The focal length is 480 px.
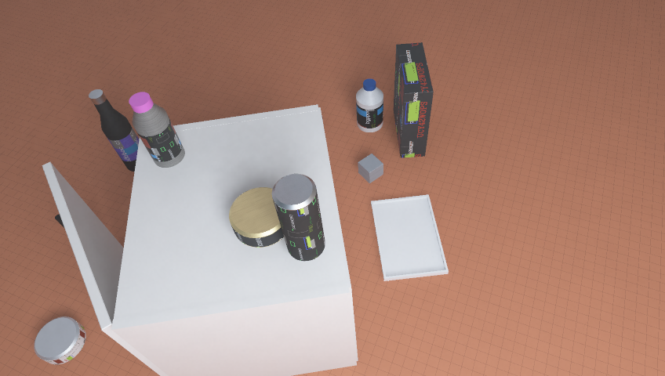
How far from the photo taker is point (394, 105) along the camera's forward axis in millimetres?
1236

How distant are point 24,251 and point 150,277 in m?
0.61

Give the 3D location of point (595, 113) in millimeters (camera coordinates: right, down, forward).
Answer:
(659, -186, 1206)

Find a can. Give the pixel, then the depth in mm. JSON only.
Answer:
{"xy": [299, 216], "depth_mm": 565}

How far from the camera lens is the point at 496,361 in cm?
87.0

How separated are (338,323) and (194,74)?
97.3 cm

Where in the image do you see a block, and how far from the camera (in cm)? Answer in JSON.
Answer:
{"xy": [370, 168], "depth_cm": 110.1}

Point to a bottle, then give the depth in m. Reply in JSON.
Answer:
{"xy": [369, 106], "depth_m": 1.150}

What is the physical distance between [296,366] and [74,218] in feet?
1.44

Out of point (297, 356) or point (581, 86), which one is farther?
point (581, 86)

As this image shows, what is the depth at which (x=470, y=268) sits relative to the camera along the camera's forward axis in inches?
38.65

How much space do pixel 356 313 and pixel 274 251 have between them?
0.34m

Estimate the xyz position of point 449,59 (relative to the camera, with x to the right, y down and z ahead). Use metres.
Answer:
(0.332, -0.364, 1.365)

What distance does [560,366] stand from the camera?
2.811 ft

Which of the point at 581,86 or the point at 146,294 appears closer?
the point at 146,294

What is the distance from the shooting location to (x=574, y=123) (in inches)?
46.95

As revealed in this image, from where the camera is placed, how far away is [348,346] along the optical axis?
795 mm

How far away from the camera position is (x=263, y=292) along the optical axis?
2.083 ft

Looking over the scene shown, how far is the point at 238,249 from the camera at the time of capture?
0.68 metres

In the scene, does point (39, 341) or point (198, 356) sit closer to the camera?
point (198, 356)
